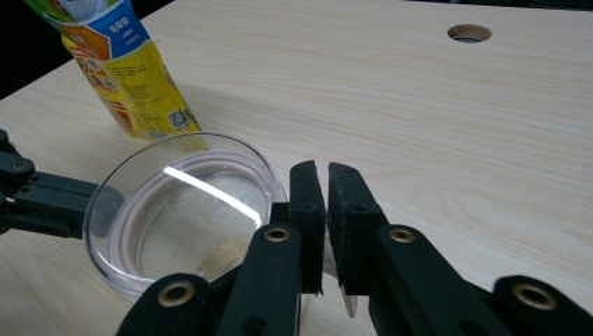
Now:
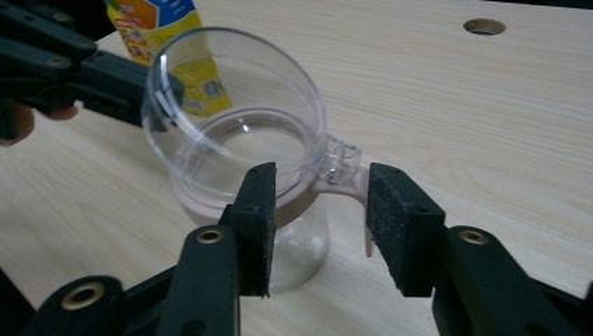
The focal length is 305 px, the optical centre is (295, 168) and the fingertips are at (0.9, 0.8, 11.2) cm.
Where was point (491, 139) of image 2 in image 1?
[483, 161]
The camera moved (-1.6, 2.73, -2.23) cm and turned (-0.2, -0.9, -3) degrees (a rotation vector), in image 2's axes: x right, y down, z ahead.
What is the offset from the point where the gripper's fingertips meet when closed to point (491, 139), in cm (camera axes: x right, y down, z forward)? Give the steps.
Match in image 1: (483, 161)
Lens distortion: small
Corrected for the turn = (483, 161) rotated by (0.2, 0.9, 3) degrees = (490, 170)
Shift in y = 170 - 139 = 31 px
Pixels from centre = 170 - 168 = 2 px
Depth = (focal length * move down - pixels from centre * move ahead) / shift = (305 * 2.73 - 2 * (-2.23)) / 31 = (832.65 - (-4.46)) / 31 = 837.11 / 31 = 27.0 cm
Right of the camera ~ 17.6 cm
Down from the camera ~ -2.6 cm
Offset = (right, down, depth) - fingertips = (17.6, -2.6, 27.0) - (0.9, 0.8, 11.2) = (16.7, -3.4, 15.8) cm
Between the fingers? no
